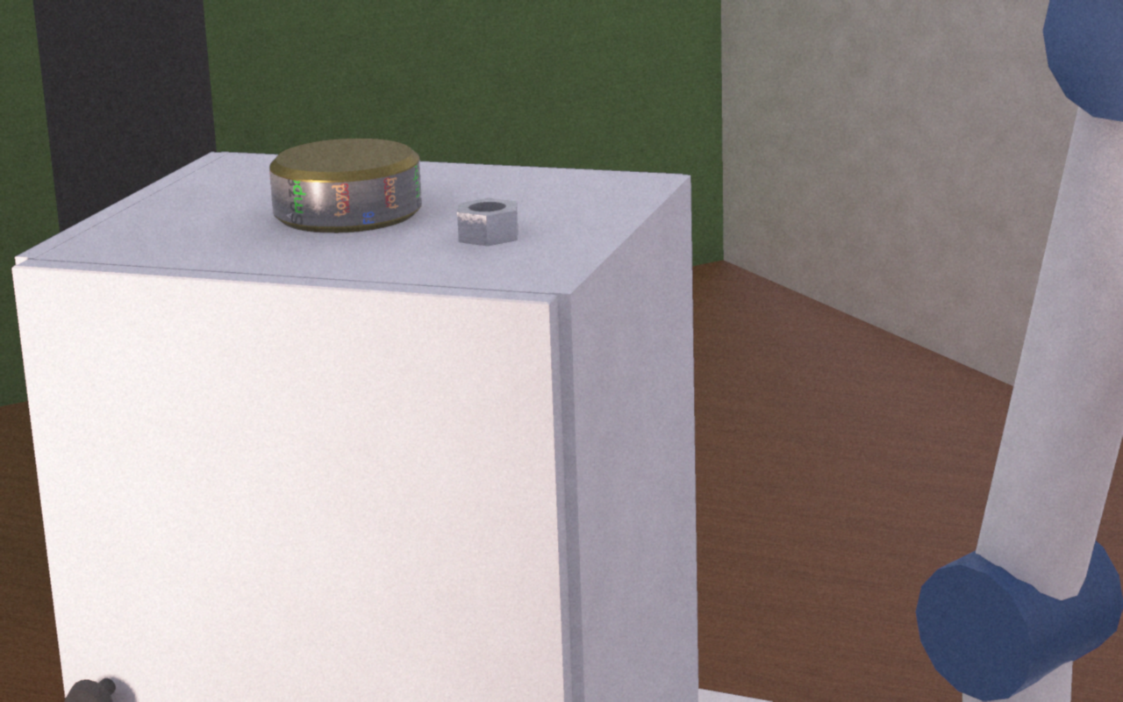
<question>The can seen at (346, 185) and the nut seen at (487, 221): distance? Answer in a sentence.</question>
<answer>It comes to 8.5 cm.</answer>
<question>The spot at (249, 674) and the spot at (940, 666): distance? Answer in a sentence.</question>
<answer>It comes to 48.9 cm.</answer>
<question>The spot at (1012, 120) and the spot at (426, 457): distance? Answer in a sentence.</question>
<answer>It comes to 359.5 cm.</answer>
